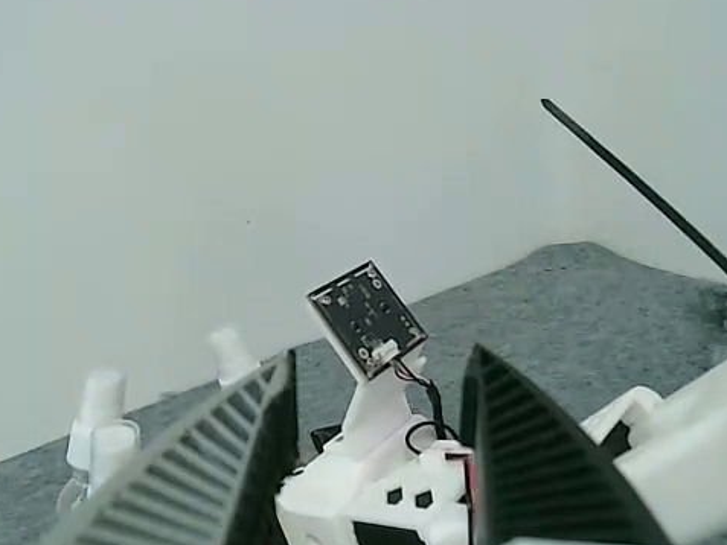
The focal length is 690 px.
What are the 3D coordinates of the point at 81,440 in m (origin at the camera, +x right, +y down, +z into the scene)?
(-0.117, 0.070, 0.289)

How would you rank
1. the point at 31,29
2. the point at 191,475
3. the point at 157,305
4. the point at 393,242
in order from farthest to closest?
the point at 393,242 → the point at 157,305 → the point at 31,29 → the point at 191,475

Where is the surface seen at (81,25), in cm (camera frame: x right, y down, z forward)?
(-19.1, -16.8, 46.3)

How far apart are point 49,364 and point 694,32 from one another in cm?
65.3

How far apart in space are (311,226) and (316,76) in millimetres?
132

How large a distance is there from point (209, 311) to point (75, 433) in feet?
0.955

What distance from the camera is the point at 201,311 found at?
1.889ft

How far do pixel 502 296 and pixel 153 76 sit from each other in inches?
16.38

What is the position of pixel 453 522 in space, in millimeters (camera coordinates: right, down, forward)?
(30, 83, 231)

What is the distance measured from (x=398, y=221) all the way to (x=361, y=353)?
44.6 centimetres

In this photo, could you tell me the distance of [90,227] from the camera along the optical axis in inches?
19.78

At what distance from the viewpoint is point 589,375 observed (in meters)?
0.569

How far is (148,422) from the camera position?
21.26 inches

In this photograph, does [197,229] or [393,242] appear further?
[393,242]

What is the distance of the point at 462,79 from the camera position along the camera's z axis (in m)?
0.696

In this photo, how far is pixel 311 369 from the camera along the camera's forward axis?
60.3 centimetres

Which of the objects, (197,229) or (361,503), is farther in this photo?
(197,229)

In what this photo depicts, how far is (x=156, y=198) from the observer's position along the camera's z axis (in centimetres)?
52.7

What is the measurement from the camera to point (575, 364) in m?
0.586

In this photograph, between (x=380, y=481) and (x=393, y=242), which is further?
(x=393, y=242)

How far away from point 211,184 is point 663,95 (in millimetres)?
479

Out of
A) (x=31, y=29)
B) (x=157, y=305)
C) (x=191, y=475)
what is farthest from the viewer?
(x=157, y=305)

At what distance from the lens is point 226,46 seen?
531mm
